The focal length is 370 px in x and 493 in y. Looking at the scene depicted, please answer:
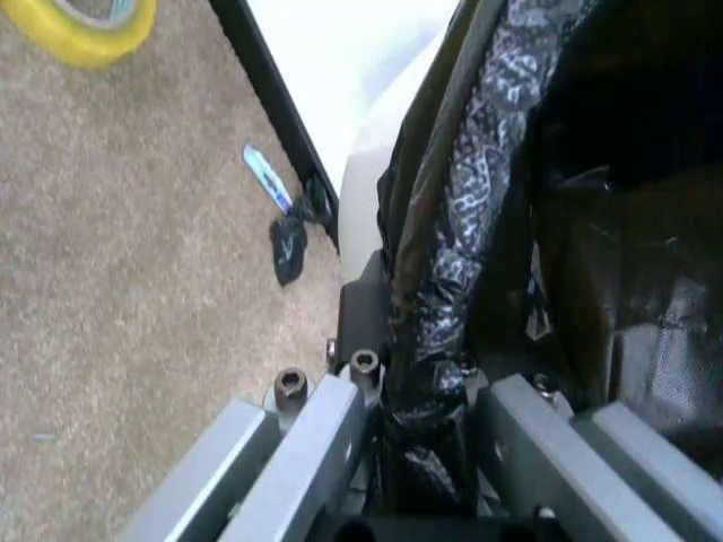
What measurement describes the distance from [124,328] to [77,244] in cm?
7.7

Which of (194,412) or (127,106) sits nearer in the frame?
(127,106)

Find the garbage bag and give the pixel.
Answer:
[452, 272]

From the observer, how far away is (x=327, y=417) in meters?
0.076

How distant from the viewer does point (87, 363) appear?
0.355 m

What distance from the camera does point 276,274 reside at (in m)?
0.556

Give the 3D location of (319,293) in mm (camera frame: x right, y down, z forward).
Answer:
(-66, 23, 638)

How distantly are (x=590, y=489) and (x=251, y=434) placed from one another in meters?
0.063

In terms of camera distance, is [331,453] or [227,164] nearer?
[331,453]

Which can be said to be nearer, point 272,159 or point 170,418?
point 170,418

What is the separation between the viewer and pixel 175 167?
1.390 feet

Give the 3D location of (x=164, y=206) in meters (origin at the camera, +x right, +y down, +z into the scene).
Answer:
(-0.219, -0.059, 0.415)

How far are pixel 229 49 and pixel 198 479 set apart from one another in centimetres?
49.8

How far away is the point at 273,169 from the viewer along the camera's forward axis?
0.543 metres

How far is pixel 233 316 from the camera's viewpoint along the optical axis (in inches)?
19.49

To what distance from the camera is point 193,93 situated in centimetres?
43.9

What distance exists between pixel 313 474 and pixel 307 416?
0.013 meters

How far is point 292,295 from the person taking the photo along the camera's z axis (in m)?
0.585
